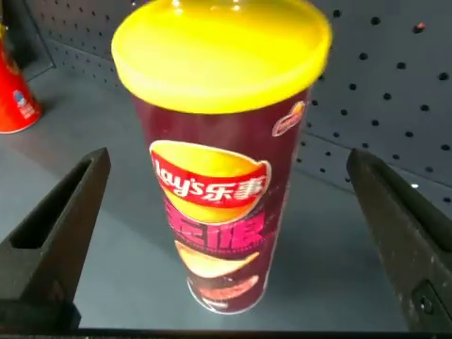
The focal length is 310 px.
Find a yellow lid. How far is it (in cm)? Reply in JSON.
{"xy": [216, 56], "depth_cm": 7.9}
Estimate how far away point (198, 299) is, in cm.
23.6
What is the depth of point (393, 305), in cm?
22.8
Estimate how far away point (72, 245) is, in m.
0.09
